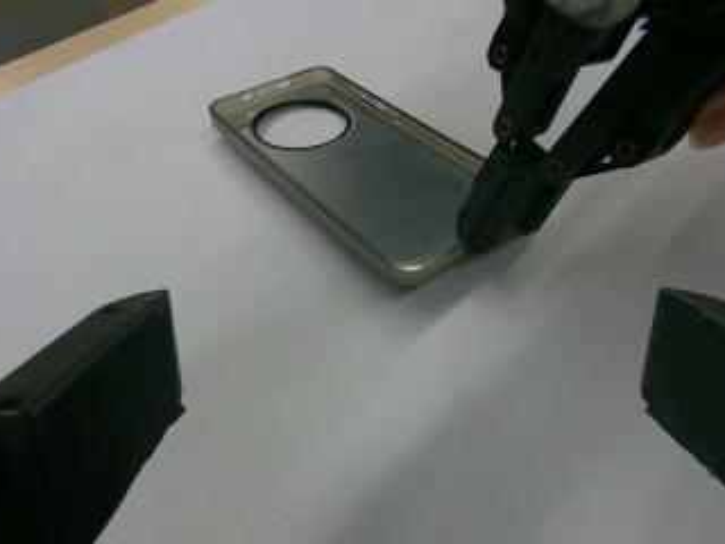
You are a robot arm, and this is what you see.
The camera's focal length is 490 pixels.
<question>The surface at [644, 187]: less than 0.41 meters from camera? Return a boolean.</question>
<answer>True</answer>
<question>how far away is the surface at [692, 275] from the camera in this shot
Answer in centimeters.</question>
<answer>19.3</answer>
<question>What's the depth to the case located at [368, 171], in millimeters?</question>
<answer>244</answer>
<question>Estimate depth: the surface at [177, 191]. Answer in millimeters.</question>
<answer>248</answer>
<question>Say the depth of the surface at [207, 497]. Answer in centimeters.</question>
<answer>15.3</answer>
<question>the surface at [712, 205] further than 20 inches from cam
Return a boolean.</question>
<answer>False</answer>
